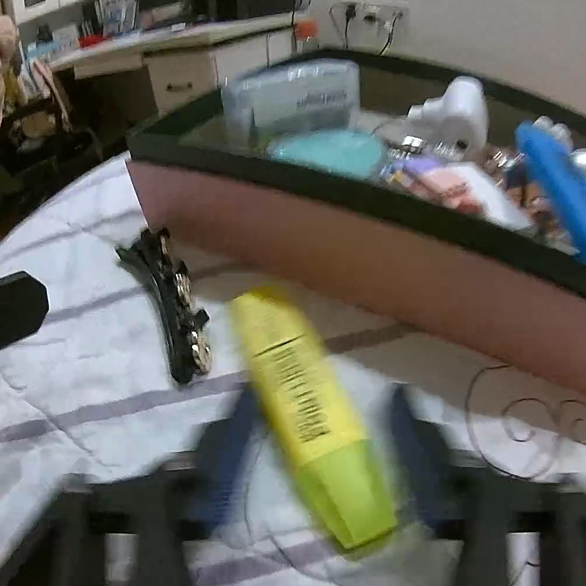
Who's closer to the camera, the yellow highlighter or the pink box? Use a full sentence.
From the camera's viewpoint, the closer of the yellow highlighter and the pink box is the yellow highlighter.
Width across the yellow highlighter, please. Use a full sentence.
The physical width of the yellow highlighter comes out to 1.1 inches.
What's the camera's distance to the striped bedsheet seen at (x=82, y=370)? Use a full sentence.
From the viewpoint of this photo, the striped bedsheet is 5.0 inches away.
